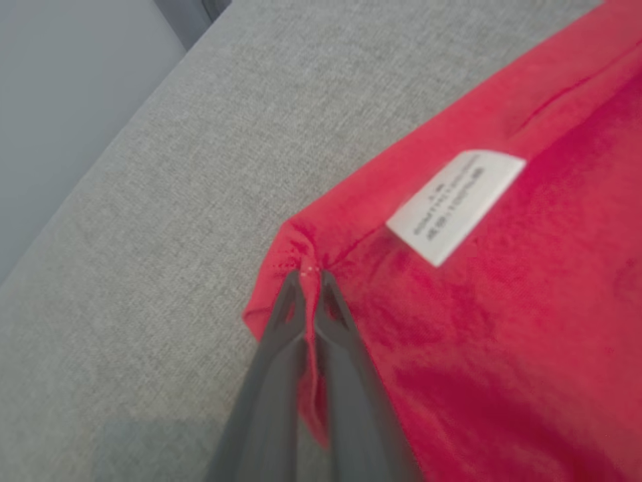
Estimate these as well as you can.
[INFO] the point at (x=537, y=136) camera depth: 4 inches
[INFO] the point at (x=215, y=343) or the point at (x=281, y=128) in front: The point at (x=215, y=343)
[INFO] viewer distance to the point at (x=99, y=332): 4 inches
